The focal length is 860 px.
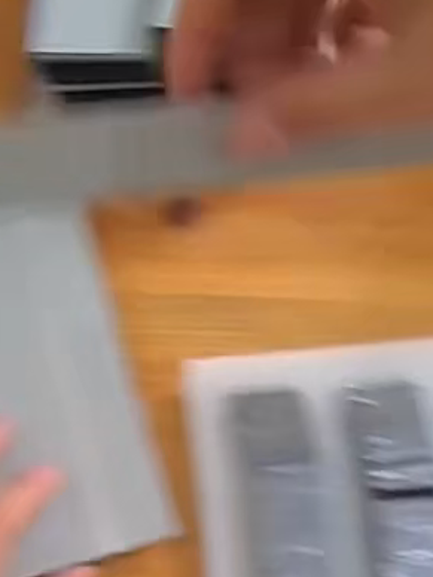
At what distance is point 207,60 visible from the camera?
239mm

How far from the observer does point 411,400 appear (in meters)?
0.355

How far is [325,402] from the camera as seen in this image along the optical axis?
0.354 m

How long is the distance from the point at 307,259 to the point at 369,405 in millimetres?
82

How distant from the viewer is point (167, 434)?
34.9 cm

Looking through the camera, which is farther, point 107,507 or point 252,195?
point 252,195

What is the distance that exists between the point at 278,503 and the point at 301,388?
4.8 cm

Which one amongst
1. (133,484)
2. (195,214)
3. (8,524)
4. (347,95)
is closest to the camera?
(347,95)

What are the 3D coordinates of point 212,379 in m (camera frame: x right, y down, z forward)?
(-0.002, 0.038, 0.357)

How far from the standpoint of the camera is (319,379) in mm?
359

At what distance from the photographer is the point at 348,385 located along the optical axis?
0.358 m

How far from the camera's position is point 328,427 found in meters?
0.350

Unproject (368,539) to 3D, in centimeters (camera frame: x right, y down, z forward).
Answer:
(5.7, 9.5, 33.3)

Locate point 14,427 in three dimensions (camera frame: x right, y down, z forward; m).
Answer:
(-0.081, 0.056, 0.337)

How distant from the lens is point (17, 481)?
1.047 ft

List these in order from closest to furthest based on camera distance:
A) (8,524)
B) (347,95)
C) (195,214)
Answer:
(347,95) < (8,524) < (195,214)

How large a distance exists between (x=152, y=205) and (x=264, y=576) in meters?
0.169

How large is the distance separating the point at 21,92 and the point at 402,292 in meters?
0.209

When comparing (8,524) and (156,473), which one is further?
(156,473)

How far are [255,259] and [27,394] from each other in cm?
12.2

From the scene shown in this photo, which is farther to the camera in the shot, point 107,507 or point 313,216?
point 313,216

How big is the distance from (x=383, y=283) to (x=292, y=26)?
0.173 meters

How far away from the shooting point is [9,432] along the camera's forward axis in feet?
1.097
